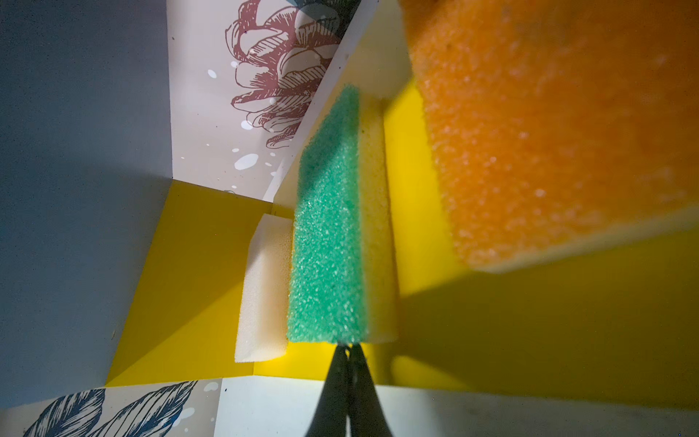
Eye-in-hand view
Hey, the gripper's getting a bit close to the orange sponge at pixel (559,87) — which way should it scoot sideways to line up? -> Right.
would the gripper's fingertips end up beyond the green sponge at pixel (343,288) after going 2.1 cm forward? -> Yes.
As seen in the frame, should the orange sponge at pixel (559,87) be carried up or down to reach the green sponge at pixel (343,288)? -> Down.
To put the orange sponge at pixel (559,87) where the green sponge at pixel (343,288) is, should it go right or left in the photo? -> Left.
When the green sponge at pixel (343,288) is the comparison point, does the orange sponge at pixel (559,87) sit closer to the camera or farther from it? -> Closer.
